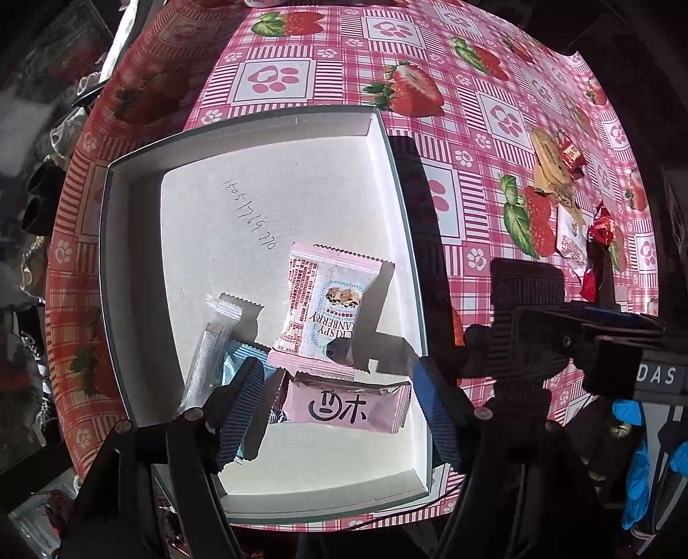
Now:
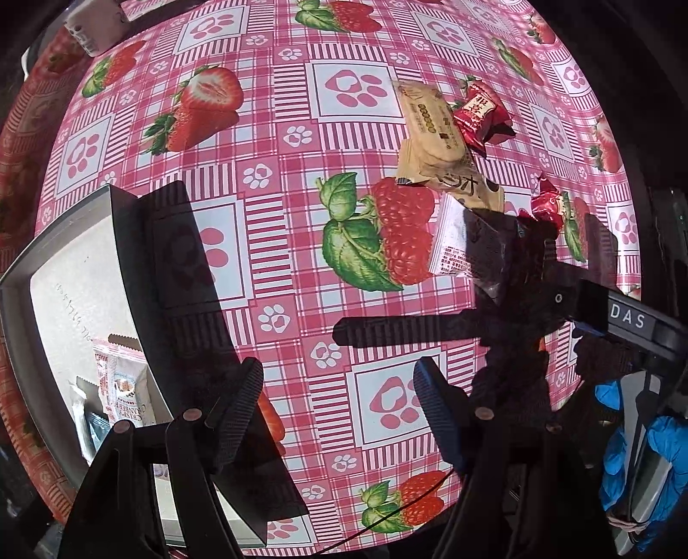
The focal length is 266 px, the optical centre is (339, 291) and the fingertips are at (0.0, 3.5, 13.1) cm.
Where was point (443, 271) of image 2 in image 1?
[562, 249]
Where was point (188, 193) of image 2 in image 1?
[418, 149]
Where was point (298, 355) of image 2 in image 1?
[487, 291]
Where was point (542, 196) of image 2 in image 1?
[601, 218]
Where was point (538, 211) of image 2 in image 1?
[599, 228]
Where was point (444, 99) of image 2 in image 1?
[554, 143]
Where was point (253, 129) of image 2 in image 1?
[455, 125]
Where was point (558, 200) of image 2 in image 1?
[610, 222]
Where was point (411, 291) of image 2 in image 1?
[542, 262]
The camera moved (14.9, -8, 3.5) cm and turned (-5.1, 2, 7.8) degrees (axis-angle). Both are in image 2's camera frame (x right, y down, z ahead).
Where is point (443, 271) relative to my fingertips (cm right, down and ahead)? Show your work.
Same point in image 1: (562, 249)
Lens distortion: too large to triangulate
Depth by eye ≈ 18.0 cm
Right of the camera ≈ 7.5 cm
Down from the camera ≈ -1.4 cm
Offset = (right, down, depth) - fingertips = (7.5, -1.4, 18.0) - (0.0, 3.5, 13.1) = (7.5, -4.9, 4.9) cm
Between the fingers? no
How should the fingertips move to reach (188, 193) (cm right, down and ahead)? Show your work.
Same point in image 1: (418, 149)
Lens distortion: too large to triangulate
Depth by eye ≈ 15.7 cm
Right of the camera ≈ -10.6 cm
Down from the camera ≈ -6.9 cm
Offset = (right, down, depth) - fingertips = (-10.6, -6.9, 15.7) - (0.0, 3.5, 13.1) = (-10.6, -10.4, 2.6) cm
Between the fingers? no
